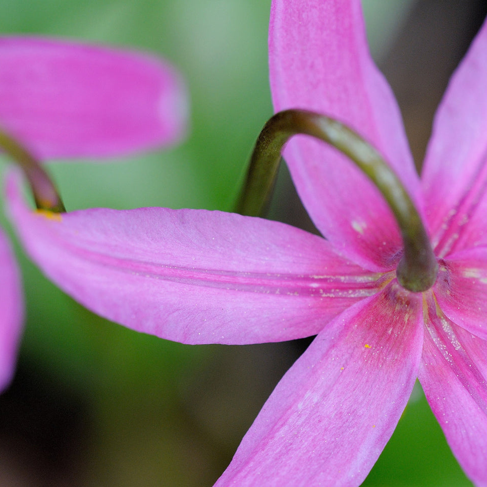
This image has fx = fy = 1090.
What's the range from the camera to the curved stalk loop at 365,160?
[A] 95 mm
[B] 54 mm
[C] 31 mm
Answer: [A]
